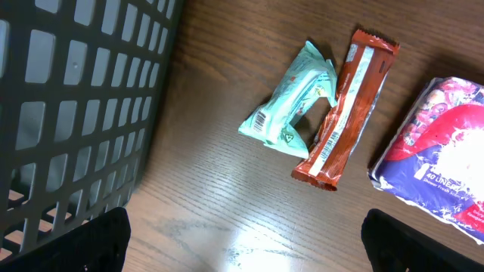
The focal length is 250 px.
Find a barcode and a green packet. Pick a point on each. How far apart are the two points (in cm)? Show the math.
Barcode: at (330, 144), depth: about 26.2 cm
Green packet: at (308, 82), depth: about 23.9 cm
Difference in the image plane: about 6.8 cm
Depth difference = 26.2 - 23.9 = 2.3 cm
Total distance = sqrt(difference in the image plane^2 + depth difference^2) = sqrt(6.8^2 + 2.3^2) = 7.2 cm
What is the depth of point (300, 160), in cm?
29.7
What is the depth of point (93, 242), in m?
0.077
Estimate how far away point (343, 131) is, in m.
0.257
